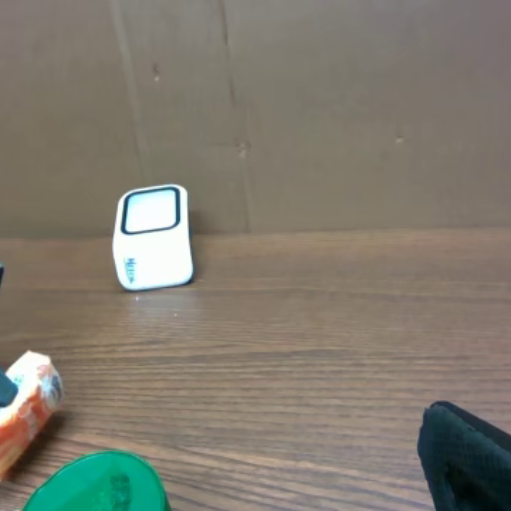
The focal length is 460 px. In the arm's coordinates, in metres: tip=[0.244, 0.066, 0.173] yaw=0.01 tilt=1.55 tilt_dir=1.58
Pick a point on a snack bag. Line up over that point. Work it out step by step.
Snack bag: at (12, 423)
Where the gripper would land: below the image
Offset right in the image ≈ -0.151 m
Offset up in the image ≈ 0.156 m
Image right, in the arm's axes = (cos(yaw), sin(yaw)) = (cos(0.01), sin(0.01)) = (1.000, 0.010)
Image up, in the arm's axes = (-sin(yaw), cos(yaw)) = (-0.010, 1.000)
Move = offset right × image right + offset up × image up = -0.151 × (1.000, 0.010) + 0.156 × (-0.010, 1.000) = (-0.153, 0.154) m
New position = tip + move = (0.244, 0.066) + (-0.153, 0.154) = (0.091, 0.220) m
Distance to move = √((-0.153)² + 0.154²) = 0.217 m
Lined up to begin with (within 0.02 m)? 0.217 ≥ 0.02, so no
